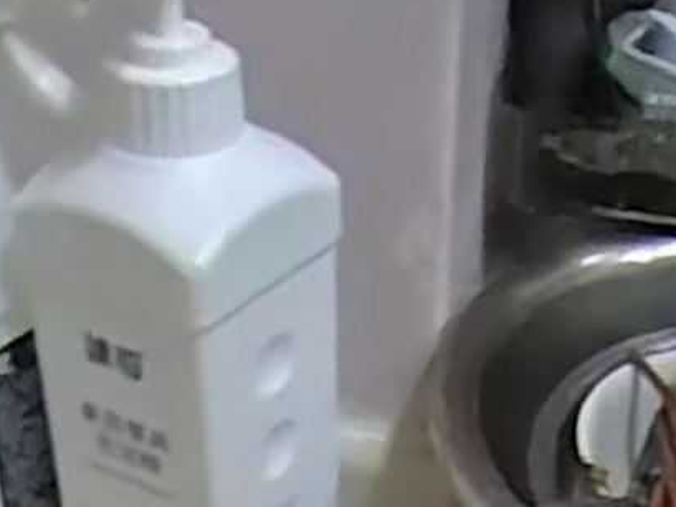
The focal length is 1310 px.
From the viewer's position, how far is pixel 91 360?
42.1 cm

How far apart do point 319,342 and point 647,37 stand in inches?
7.75

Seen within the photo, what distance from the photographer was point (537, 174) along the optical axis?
591mm

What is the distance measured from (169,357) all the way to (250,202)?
5.4 centimetres

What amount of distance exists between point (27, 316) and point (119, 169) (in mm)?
72

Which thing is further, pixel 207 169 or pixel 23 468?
pixel 23 468

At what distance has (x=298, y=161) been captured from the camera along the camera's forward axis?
0.42 m

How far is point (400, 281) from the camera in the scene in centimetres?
52.5

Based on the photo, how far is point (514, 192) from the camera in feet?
1.96

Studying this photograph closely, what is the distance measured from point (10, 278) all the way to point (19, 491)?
0.09 meters

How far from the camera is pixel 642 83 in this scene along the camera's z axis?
21.58 inches

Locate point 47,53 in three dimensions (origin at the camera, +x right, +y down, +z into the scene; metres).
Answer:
(-0.085, -0.059, 0.400)

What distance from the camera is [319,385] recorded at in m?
0.46

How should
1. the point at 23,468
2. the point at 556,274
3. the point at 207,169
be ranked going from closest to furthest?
the point at 207,169
the point at 23,468
the point at 556,274

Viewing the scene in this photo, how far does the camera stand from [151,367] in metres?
0.41

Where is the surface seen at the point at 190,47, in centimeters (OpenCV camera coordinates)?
(-4.2, -5.9, 38.5)

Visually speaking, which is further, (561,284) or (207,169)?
(561,284)

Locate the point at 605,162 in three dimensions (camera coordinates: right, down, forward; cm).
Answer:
(12.0, -4.1, 58.2)

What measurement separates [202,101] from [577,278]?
0.788ft

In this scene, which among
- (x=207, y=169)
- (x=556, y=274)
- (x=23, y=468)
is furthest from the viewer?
(x=556, y=274)

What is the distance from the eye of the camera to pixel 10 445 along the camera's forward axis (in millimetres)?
459

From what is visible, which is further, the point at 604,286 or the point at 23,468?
the point at 604,286

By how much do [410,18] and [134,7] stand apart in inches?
5.97
